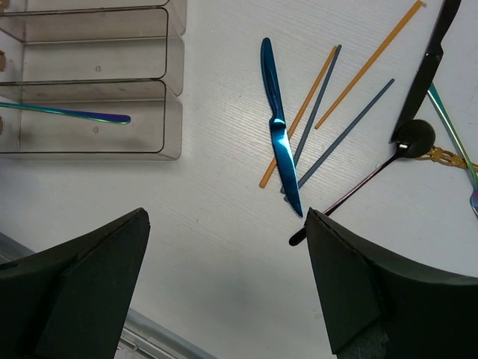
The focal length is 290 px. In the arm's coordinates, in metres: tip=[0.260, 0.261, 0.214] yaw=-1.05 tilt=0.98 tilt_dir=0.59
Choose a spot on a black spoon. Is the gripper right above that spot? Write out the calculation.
Black spoon: at (415, 136)
Where the gripper would land: (253, 213)
Gap right in the picture ≈ 0.183 m
Gap up in the picture ≈ 0.086 m
Picture right, in the arm's axes = (cos(yaw), sin(yaw)) = (cos(-1.05), sin(-1.05)) = (0.498, -0.867)
Picture up, in the arm's axes = (-sin(yaw), cos(yaw)) = (0.867, 0.498)
Move = gap right × picture right + gap up × picture up = 0.183 × (0.498, -0.867) + 0.086 × (0.867, 0.498) = (0.166, -0.116) m
Goal = tip + move = (0.260, 0.261) + (0.166, -0.116) = (0.426, 0.145) m
Length of the move = √(0.166² + (-0.116)²) = 0.203 m
Lined up (within 0.02 m)? 0.203 ≥ 0.02, so no
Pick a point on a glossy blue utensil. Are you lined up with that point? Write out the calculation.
Glossy blue utensil: at (103, 117)
Where the gripper would land: (253, 213)
Gap right in the picture ≈ -0.193 m
Gap up in the picture ≈ 0.121 m
Picture right, in the arm's axes = (cos(yaw), sin(yaw)) = (cos(-1.05), sin(-1.05)) = (0.498, -0.867)
Picture up, in the arm's axes = (-sin(yaw), cos(yaw)) = (0.867, 0.498)
Move = gap right × picture right + gap up × picture up = -0.193 × (0.498, -0.867) + 0.121 × (0.867, 0.498) = (0.009, 0.228) m
Goal = tip + move = (0.260, 0.261) + (0.009, 0.228) = (0.269, 0.489) m
Length of the move = √(0.009² + 0.228²) = 0.228 m
Lined up (within 0.02 m)? 0.228 ≥ 0.02, so no
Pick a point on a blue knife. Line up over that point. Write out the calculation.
Blue knife: at (281, 145)
Where the gripper would land: (253, 213)
Gap right in the picture ≈ 0.033 m
Gap up in the picture ≈ 0.079 m
Picture right, in the arm's axes = (cos(yaw), sin(yaw)) = (cos(-1.05), sin(-1.05)) = (0.498, -0.867)
Picture up, in the arm's axes = (-sin(yaw), cos(yaw)) = (0.867, 0.498)
Move = gap right × picture right + gap up × picture up = 0.033 × (0.498, -0.867) + 0.079 × (0.867, 0.498) = (0.085, 0.011) m
Goal = tip + move = (0.260, 0.261) + (0.085, 0.011) = (0.345, 0.272) m
Length of the move = √(0.085² + 0.011²) = 0.086 m
Lined up already (within 0.02 m)? 0.086 ≥ 0.02, so no
